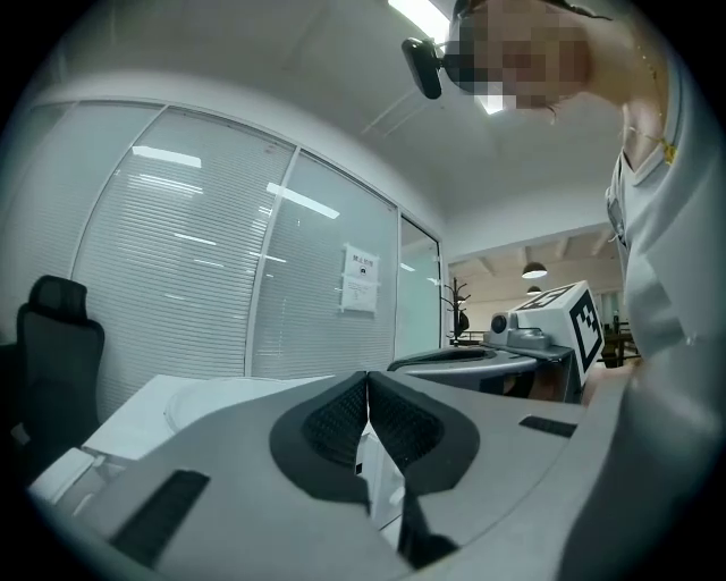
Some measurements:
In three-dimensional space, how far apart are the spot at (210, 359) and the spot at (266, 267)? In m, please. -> Estimated: 0.537 m.
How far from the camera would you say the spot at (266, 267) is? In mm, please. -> I'd say 833 mm.
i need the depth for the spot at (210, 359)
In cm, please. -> It's about 60.6 cm away.
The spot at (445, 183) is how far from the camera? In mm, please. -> 2365 mm.
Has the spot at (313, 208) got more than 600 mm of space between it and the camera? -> Yep.
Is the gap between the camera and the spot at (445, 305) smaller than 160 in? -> Yep.
